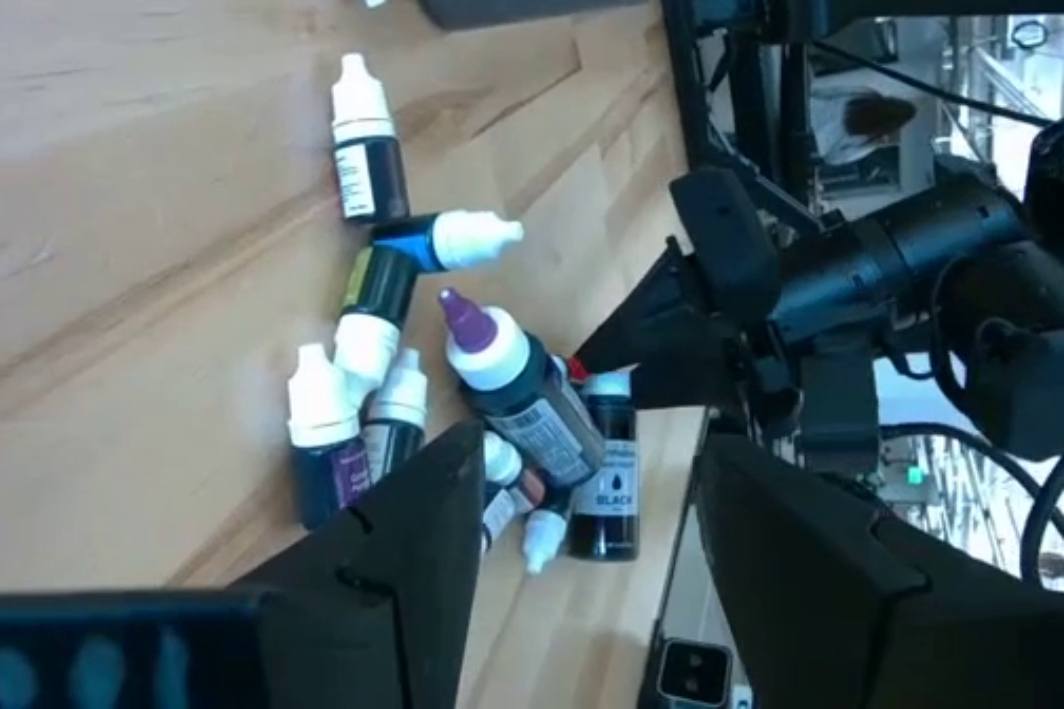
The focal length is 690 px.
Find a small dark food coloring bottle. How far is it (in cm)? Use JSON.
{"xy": [604, 522], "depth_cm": 26.7}
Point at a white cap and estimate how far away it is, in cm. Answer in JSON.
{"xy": [324, 414], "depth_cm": 14.5}
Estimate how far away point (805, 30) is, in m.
0.52
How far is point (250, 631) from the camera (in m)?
0.04
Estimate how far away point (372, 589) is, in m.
0.06
